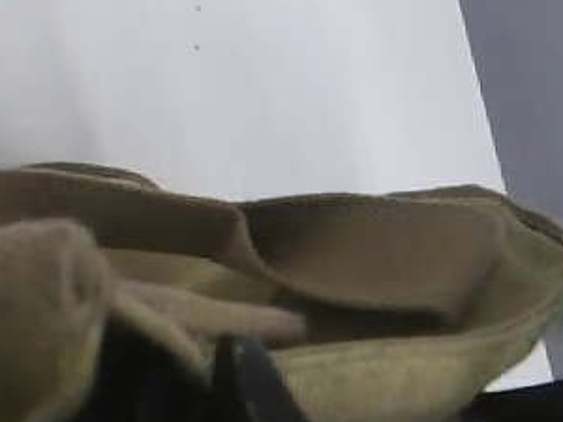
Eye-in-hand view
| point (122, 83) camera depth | 38.9 centimetres |
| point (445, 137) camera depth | 62.8 centimetres |
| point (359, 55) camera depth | 55.1 centimetres |
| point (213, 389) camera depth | 10.8 centimetres |
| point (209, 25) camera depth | 44.1 centimetres |
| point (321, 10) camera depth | 52.5 centimetres |
